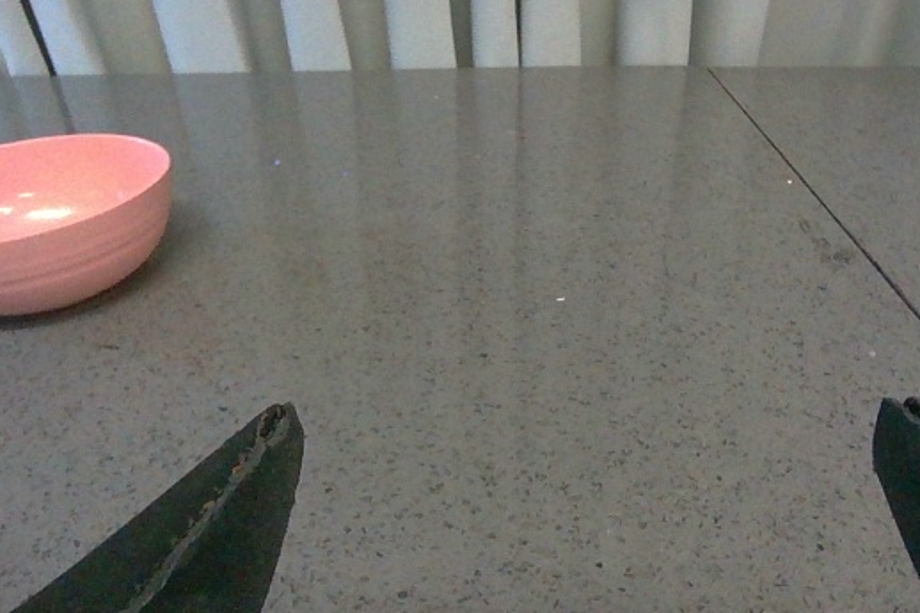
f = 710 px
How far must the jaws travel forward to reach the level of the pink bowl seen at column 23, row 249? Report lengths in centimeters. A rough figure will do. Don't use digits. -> eighteen centimetres
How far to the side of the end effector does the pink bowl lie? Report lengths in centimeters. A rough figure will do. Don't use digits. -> left twenty-one centimetres
